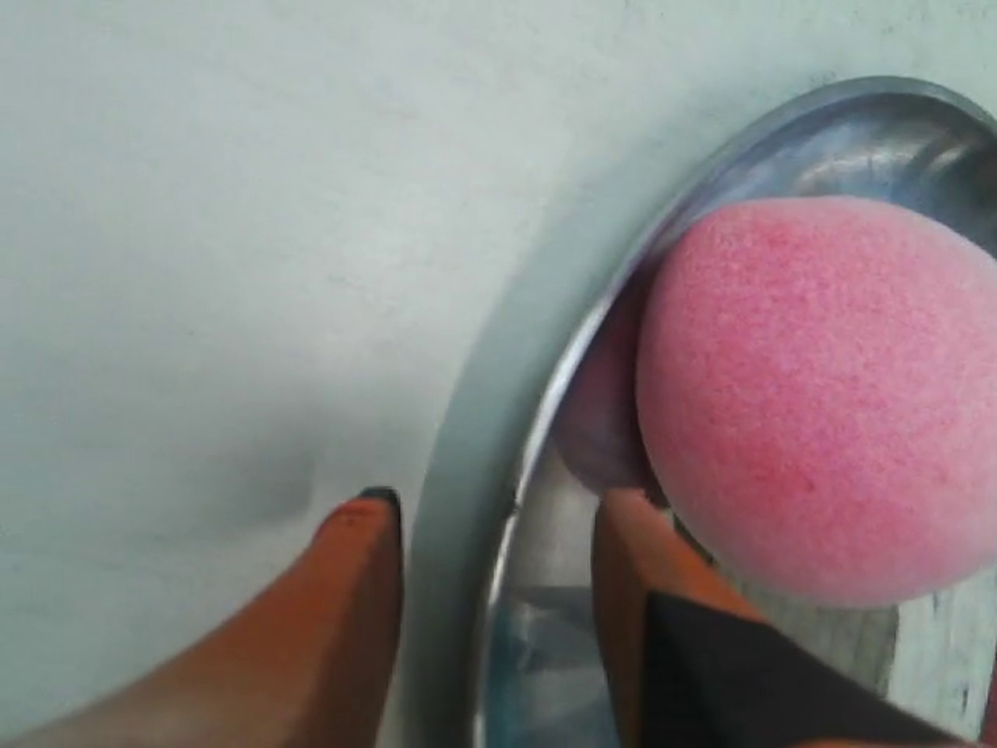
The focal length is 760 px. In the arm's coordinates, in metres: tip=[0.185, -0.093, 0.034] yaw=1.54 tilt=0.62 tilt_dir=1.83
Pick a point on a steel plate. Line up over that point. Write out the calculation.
Steel plate: pixel (538, 656)
Going straight down, the gripper lands at: (408, 480)
Error right in the picture ≈ 0.016 m
Error up in the picture ≈ -0.033 m
Picture right, in the arm's axes = (cos(yaw), sin(yaw)) = (cos(1.54), sin(1.54)) = (0.031, 1.000)
Picture up, in the arm's axes = (-sin(yaw), cos(yaw)) = (-1.000, 0.031)
Move = error right × picture right + error up × picture up = 0.016 × (0.031, 1.000) + (-0.033) × (-1.000, 0.031) = (0.033, 0.015) m
Goal = tip + move = (0.185, -0.093) + (0.033, 0.015) = (0.218, -0.078) m
Length of the move = √(0.033² + 0.015²) = 0.036 m
Lined up before moving (within 0.02 m)? 0.036 ≥ 0.02, so no
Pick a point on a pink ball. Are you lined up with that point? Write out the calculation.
Pink ball: pixel (826, 391)
Going straight down, the gripper lands at: (408, 480)
Error right in the picture ≈ 0.049 m
Error up in the picture ≈ 0.022 m
Picture right, in the arm's axes = (cos(yaw), sin(yaw)) = (cos(1.54), sin(1.54)) = (0.031, 1.000)
Picture up, in the arm's axes = (-sin(yaw), cos(yaw)) = (-1.000, 0.031)
Move = error right × picture right + error up × picture up = 0.049 × (0.031, 1.000) + 0.022 × (-1.000, 0.031) = (-0.020, 0.050) m
Goal = tip + move = (0.185, -0.093) + (-0.020, 0.050) = (0.165, -0.043) m
Length of the move = √((-0.020)² + 0.050²) = 0.054 m
Lined up (within 0.02 m)? 0.054 ≥ 0.02, so no
